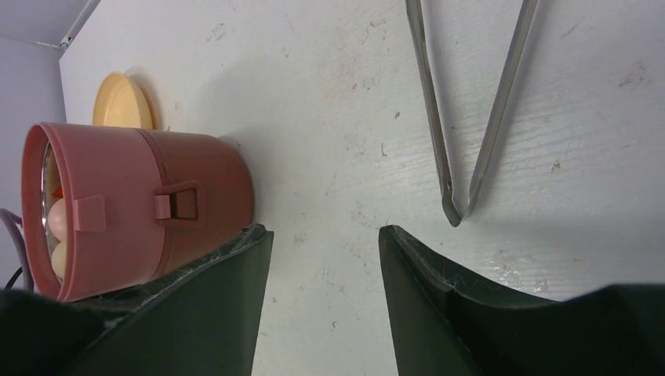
<question>between the spot at 608,18 and the spot at 51,178 which is further from camera
1. the spot at 51,178
2. the spot at 608,18</question>
<answer>1</answer>
<question>what is distance between the spot at 608,18 and the spot at 251,125
1. 136.9 cm
2. 28.9 cm
3. 62.9 cm
4. 297.9 cm</question>
<answer>2</answer>
<question>Who's closer to the camera, the spot at 41,165 or the spot at 440,104?
1. the spot at 41,165
2. the spot at 440,104</question>
<answer>2</answer>
